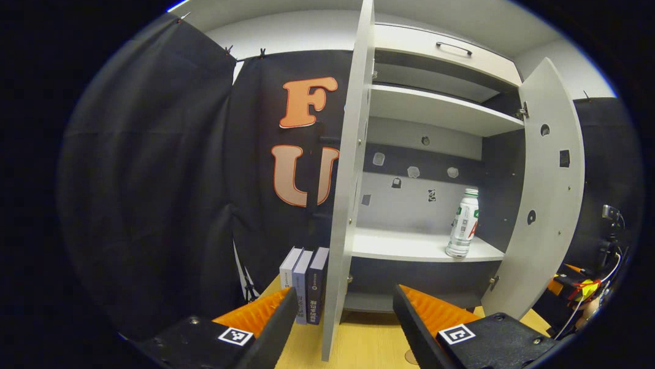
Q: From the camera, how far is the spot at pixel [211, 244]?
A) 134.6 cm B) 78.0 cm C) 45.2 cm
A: B)
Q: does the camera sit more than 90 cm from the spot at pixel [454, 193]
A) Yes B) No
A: B)
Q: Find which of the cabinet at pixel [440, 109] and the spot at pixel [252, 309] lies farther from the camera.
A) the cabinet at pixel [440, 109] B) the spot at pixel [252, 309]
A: A)
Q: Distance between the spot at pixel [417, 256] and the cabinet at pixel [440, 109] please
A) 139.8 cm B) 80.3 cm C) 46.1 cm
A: C)
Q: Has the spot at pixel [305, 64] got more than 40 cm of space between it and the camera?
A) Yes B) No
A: A)
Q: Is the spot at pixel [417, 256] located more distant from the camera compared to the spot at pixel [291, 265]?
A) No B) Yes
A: A)
